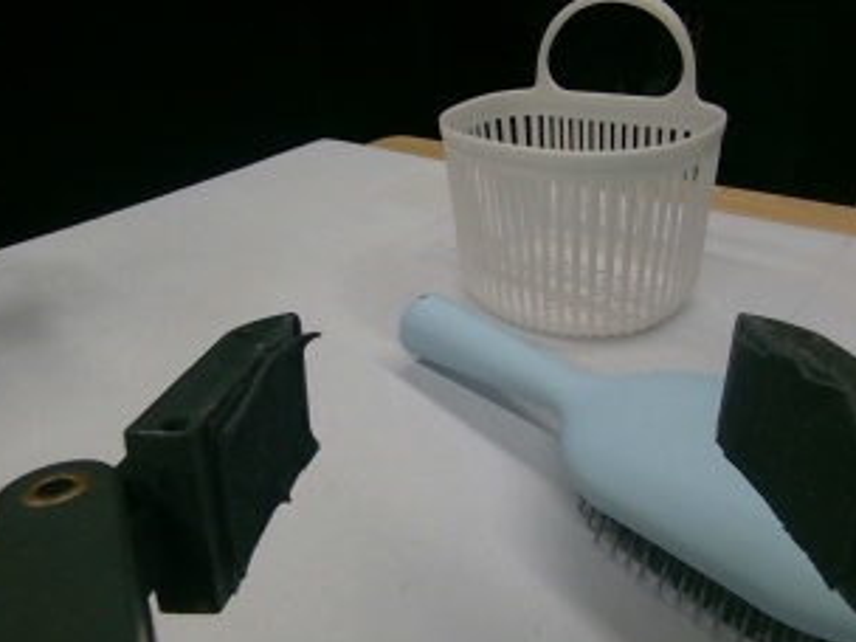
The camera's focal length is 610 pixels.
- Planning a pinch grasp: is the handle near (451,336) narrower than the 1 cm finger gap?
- no
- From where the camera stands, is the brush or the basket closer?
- The nearer one is the brush.
